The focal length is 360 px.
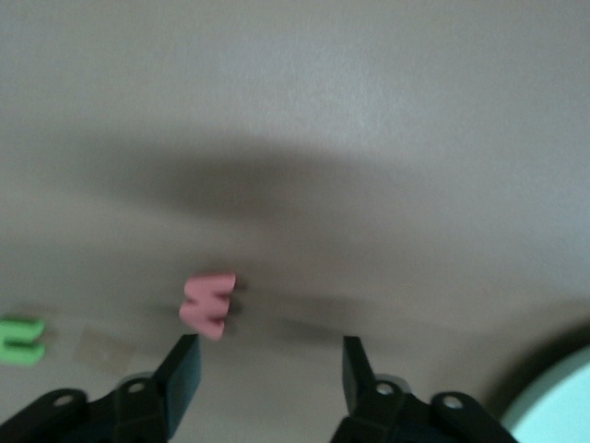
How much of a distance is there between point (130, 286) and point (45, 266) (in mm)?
44

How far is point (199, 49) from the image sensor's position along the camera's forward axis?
0.16 meters

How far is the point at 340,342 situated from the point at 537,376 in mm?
115

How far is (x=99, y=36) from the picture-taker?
6.33 inches

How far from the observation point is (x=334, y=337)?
7.67 inches

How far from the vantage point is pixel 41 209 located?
0.582 feet

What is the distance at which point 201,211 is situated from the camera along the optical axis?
0.587 ft

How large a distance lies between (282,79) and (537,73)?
0.396 feet

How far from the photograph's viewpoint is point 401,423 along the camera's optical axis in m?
0.10

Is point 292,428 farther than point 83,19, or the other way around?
point 292,428

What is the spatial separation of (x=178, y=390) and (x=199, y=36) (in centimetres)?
15.0

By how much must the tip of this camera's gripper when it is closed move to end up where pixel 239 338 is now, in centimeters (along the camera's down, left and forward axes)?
(0.3, 2.1, 3.1)

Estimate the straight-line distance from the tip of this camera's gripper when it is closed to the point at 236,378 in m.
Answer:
0.05

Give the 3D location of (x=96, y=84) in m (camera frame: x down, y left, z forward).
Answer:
(-0.065, 0.094, 0.165)

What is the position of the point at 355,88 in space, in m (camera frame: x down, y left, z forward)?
(-0.063, -0.027, 0.168)

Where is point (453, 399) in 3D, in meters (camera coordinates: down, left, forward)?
(0.052, -0.046, 0.104)

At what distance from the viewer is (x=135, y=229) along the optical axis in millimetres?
180

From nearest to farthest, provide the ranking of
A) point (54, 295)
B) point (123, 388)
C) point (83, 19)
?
point (123, 388), point (83, 19), point (54, 295)

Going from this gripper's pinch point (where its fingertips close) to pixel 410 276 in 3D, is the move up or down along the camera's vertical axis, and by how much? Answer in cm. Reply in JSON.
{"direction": "up", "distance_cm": 3.2}

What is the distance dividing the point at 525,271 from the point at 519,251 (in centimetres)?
1.2

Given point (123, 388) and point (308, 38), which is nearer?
point (123, 388)

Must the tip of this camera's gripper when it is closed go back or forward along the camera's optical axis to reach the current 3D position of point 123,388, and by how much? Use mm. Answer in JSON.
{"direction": "back", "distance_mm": 49}

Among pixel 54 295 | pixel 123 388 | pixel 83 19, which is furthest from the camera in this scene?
pixel 54 295

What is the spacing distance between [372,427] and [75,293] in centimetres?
16.8

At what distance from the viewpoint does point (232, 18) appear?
0.16 metres

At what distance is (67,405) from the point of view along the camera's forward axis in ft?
0.34

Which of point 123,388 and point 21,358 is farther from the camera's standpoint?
point 21,358
